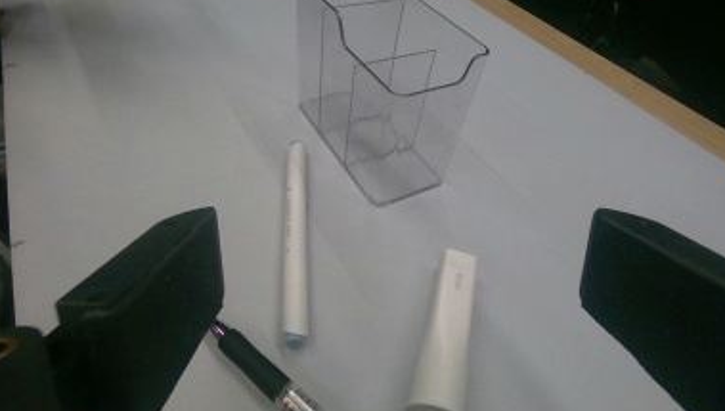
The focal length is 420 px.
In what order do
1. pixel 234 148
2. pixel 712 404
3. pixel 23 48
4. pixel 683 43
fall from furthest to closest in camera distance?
pixel 683 43, pixel 23 48, pixel 234 148, pixel 712 404

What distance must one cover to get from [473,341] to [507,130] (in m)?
0.197

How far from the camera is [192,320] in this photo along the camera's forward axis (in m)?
0.078

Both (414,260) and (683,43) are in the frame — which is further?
(683,43)

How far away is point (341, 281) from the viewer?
0.233 m

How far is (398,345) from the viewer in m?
0.213

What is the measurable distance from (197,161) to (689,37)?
2.051m

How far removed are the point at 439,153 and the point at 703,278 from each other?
0.206 m

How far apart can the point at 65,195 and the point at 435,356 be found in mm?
234

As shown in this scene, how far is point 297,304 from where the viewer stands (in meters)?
0.208

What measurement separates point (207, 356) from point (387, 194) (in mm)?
142

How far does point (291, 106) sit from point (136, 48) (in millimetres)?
160

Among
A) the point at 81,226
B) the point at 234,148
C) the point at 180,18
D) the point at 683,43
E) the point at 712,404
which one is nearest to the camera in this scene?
the point at 712,404

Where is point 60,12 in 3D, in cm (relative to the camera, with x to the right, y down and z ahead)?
(-29.4, -18.8, 39.3)

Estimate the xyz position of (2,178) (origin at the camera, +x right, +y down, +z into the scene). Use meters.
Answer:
(-0.285, -0.021, 0.322)

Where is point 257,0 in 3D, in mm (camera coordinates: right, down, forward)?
(-118, -230, 459)

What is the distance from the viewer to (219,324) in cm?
20.1

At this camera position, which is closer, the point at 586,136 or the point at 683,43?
the point at 586,136

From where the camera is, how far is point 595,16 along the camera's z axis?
1.597m

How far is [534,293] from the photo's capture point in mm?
244

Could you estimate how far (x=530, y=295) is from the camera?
9.56 inches

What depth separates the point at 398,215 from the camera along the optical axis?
0.272 meters

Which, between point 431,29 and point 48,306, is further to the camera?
point 431,29
